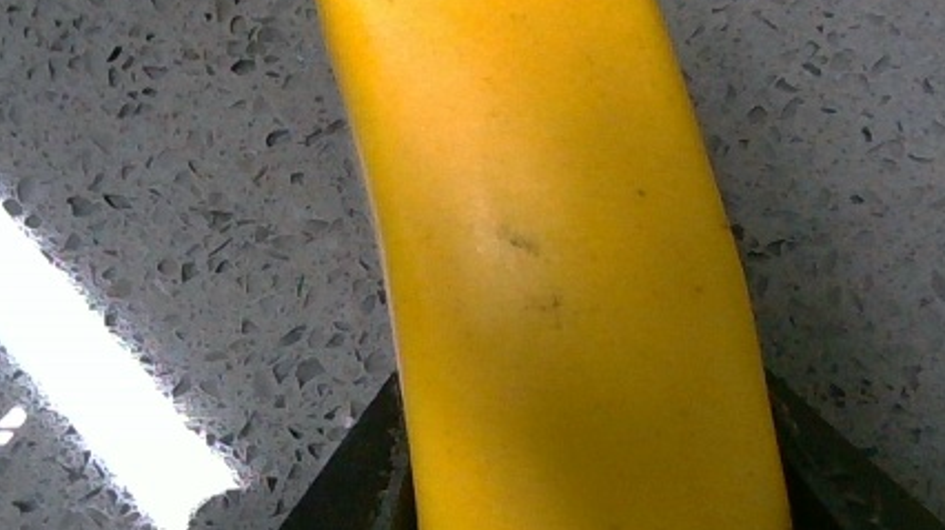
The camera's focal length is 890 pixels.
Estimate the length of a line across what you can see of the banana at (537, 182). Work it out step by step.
True size ~ 2.9 cm
Opposite edges: (374, 208), (705, 156)
Size in pixels = sqrt((705 - 374)**2 + (208 - 156)**2) = 335 px
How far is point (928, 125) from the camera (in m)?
0.13
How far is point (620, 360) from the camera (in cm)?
6.8
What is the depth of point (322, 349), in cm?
11.6
